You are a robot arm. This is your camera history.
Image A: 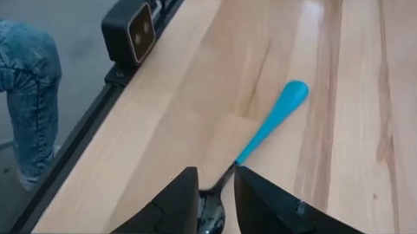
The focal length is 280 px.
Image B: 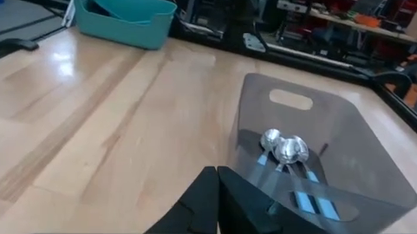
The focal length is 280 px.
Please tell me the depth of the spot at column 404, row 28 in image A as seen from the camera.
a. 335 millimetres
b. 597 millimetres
a
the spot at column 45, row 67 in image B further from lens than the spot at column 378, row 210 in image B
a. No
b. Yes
b
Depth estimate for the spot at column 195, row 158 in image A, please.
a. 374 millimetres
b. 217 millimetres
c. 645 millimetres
b
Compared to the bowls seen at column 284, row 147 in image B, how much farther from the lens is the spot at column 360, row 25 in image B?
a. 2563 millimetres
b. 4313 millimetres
a
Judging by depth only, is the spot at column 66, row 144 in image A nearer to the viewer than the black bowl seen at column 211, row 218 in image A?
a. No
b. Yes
a
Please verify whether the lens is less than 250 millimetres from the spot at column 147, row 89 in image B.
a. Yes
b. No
b
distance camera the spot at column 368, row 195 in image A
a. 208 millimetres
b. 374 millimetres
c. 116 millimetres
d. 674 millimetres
a
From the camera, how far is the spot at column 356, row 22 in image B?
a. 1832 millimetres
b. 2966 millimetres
b
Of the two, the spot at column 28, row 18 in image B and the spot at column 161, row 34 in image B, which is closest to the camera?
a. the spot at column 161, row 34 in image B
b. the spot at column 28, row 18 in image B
a
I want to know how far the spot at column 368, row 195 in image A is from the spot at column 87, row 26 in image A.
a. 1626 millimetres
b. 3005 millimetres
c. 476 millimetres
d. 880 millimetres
a
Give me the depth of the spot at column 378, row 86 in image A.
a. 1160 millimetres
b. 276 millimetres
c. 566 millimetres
b
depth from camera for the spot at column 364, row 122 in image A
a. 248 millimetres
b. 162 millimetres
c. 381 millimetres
a
